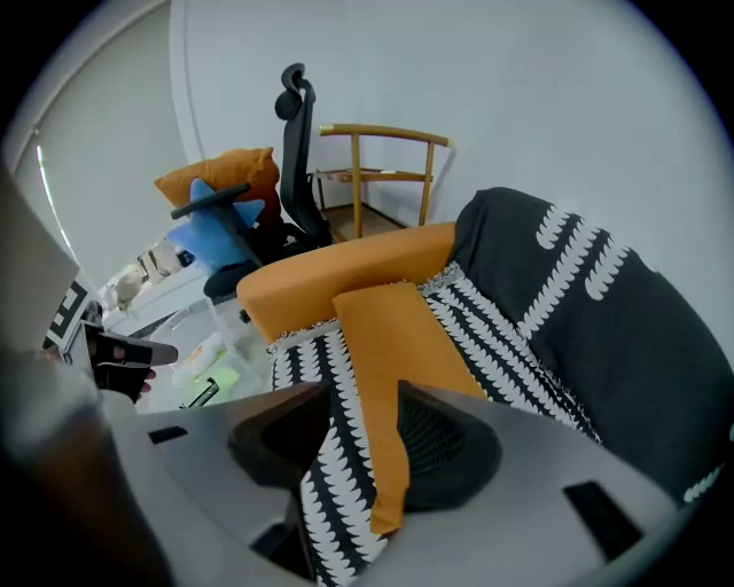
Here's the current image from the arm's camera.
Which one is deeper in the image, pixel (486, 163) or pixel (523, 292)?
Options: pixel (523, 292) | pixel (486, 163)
pixel (486, 163)
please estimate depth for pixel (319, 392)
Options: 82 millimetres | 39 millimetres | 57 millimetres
82 millimetres
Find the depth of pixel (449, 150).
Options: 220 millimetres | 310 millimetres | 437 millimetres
437 millimetres
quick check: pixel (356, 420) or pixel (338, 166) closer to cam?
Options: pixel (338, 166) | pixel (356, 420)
pixel (356, 420)
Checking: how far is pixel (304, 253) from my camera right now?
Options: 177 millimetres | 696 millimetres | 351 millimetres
351 millimetres
